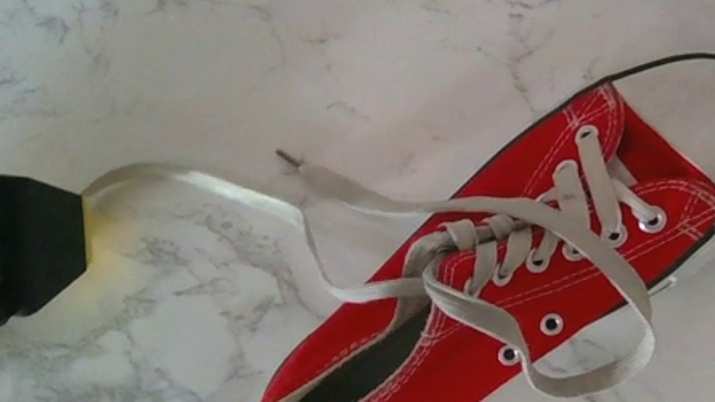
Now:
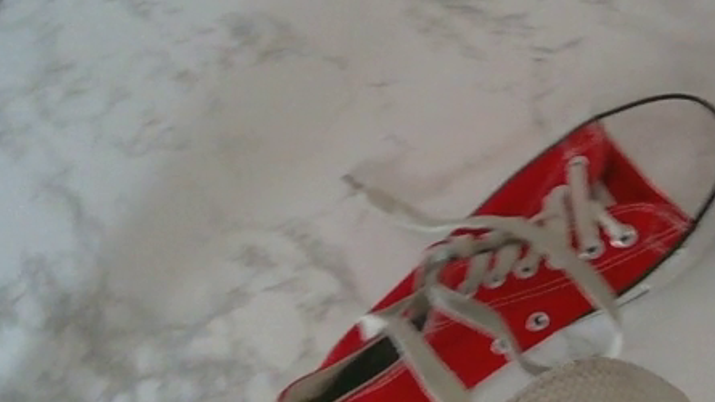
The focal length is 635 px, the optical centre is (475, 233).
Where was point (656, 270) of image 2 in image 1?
[688, 260]
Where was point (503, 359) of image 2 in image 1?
[512, 370]
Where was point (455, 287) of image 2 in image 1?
[459, 284]
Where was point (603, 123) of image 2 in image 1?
[615, 86]
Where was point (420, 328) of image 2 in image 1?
[415, 338]
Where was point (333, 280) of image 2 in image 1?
[269, 280]
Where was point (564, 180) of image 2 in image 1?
[572, 154]
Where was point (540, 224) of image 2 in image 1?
[554, 206]
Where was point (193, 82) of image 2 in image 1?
[65, 32]
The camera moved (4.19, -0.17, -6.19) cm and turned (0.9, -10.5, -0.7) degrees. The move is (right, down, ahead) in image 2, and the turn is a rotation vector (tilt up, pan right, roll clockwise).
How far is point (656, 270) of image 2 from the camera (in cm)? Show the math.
Same point in image 1: (688, 260)
Lens distortion: small
Without the rotation = (688, 260) rotated by (-0.9, 10.5, 0.7) degrees = (827, 276)
Parallax in x = 827 − 656 = 171 px
Pixels from centre = 827 − 475 = 352 px
Depth = (focal length × move right − pixels from centre × move ahead) ÷ parallax = (635 × 4.19 − 352 × (-6.19)) ÷ 171 = (2660.65 − (-2178.88)) ÷ 171 = 4839.53 ÷ 171 = 28.3 cm
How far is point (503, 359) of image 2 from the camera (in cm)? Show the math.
Same point in image 1: (512, 370)
Lens distortion: small
Without the rotation = (512, 370) rotated by (-0.9, 10.5, 0.7) degrees = (630, 386)
Parallax in x = 630 − 503 = 127 px
Pixels from centre = 630 − 475 = 155 px
Depth = (focal length × move right − pixels from centre × move ahead) ÷ parallax = (635 × 4.19 − 155 × (-6.19)) ÷ 127 = (2660.65 − (-959.45)) ÷ 127 = 3620.1 ÷ 127 = 28.5 cm
